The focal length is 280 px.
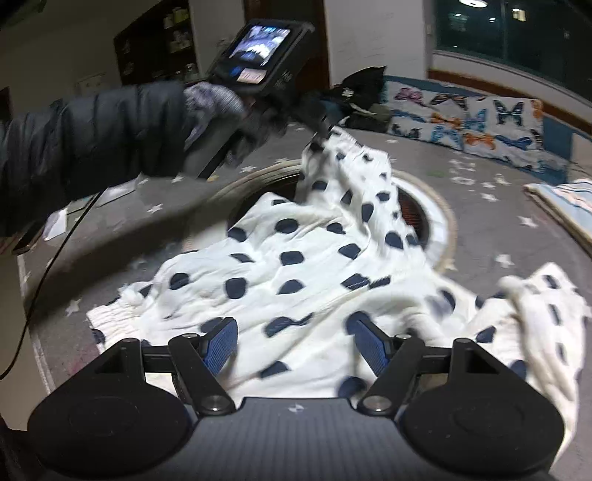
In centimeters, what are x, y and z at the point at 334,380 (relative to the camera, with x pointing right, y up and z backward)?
(2.1, -6.7, -13.7)

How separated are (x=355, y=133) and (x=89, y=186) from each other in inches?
20.28

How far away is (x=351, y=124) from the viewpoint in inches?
56.47

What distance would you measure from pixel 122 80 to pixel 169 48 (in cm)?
149.3

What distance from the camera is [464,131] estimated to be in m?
1.353

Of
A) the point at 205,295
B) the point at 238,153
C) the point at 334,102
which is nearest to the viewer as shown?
the point at 205,295

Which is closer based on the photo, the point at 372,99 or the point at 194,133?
the point at 194,133

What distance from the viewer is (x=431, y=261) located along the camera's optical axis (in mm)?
240

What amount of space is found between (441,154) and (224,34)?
284.5 cm

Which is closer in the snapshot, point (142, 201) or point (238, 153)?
point (238, 153)

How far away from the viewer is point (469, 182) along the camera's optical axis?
0.358 m

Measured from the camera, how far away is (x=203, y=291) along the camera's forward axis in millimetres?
207

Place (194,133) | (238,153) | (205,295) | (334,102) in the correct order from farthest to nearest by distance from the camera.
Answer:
(334,102), (238,153), (194,133), (205,295)

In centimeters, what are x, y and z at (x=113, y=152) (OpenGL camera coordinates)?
(-16.9, 9.6, -20.0)

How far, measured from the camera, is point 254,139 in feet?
0.868

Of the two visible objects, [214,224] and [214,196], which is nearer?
[214,224]

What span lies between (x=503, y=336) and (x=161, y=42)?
4.420 m

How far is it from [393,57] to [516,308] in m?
2.124

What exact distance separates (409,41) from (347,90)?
729mm

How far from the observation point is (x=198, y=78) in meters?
2.445

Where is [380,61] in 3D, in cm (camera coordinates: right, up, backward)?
(63.4, 146.9, -163.0)

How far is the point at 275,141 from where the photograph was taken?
0.539 metres

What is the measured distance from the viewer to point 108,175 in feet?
0.710
